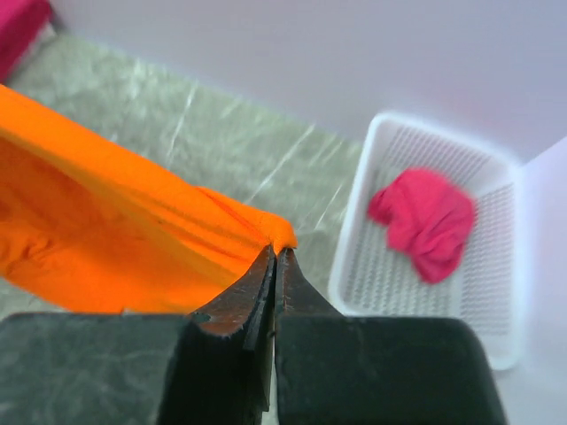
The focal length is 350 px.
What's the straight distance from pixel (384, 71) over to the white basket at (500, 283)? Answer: 35.8 cm
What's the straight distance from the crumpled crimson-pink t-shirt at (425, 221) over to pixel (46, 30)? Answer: 77.4 cm
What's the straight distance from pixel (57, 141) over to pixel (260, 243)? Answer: 10.4 cm
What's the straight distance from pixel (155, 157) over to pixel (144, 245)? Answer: 43.3 cm
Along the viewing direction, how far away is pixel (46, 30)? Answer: 65.6 cm
